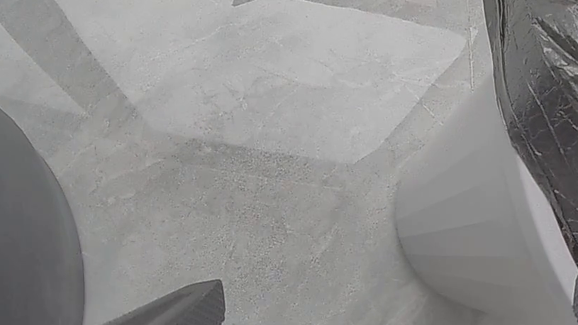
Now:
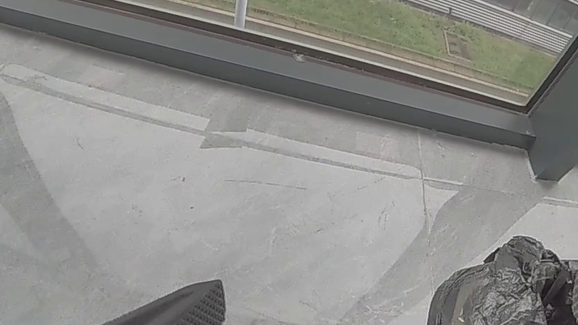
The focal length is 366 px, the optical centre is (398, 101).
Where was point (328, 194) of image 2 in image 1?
out of view
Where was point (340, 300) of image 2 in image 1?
[362, 66]
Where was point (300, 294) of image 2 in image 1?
[315, 55]
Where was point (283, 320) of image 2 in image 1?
[293, 82]
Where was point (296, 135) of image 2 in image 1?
out of view
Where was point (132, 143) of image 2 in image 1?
out of view
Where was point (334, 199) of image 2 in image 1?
out of view
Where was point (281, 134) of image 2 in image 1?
out of view
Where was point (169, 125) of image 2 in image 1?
out of view
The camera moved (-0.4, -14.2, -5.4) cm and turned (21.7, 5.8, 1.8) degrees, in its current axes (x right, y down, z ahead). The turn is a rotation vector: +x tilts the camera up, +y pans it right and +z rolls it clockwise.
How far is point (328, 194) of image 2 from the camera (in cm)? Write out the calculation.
Same point in image 1: out of view, so can't triangulate
Depth by eye: about 53.5 cm
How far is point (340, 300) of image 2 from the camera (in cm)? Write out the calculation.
Same point in image 1: (362, 66)
Lens distortion: too large to triangulate
Depth by eye: about 43.0 cm
